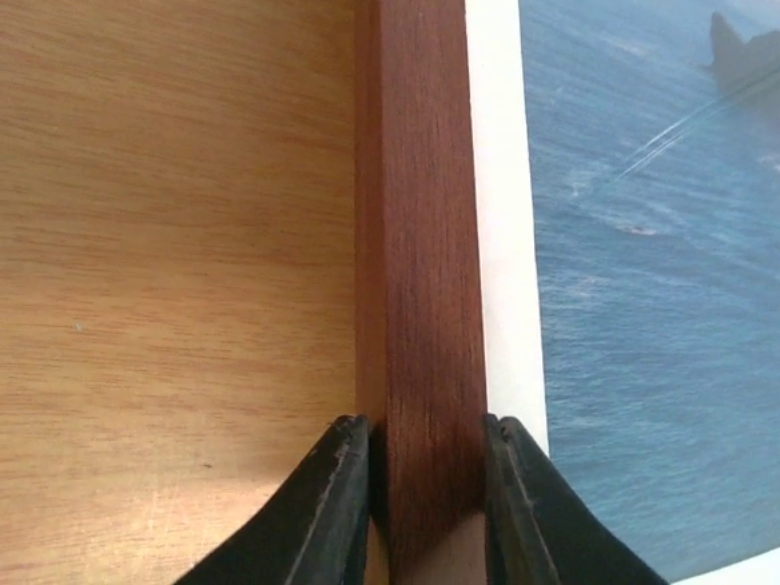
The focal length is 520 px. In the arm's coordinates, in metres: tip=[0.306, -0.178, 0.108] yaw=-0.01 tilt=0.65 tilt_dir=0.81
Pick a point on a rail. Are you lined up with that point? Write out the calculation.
Rail: at (417, 211)
Going straight down, the gripper lands at: (426, 445)
Gap right in the image ≈ -0.004 m
Gap up in the image ≈ 0.042 m
Image right, in the arm's axes = (cos(yaw), sin(yaw)) = (cos(-0.01), sin(-0.01)) = (1.000, -0.010)
Image up, in the arm's axes = (-sin(yaw), cos(yaw)) = (0.010, 1.000)
Move = gap right · image right + gap up · image up = -0.004 · (1.000, -0.010) + 0.042 · (0.010, 1.000) = (-0.004, 0.042) m
Goal = tip + move = (0.306, -0.178) + (-0.004, 0.042) = (0.302, -0.136) m
Length of the move = √((-0.004)² + 0.042²) = 0.042 m
Lined up (within 0.02 m)? 0.042 ≥ 0.02, so no
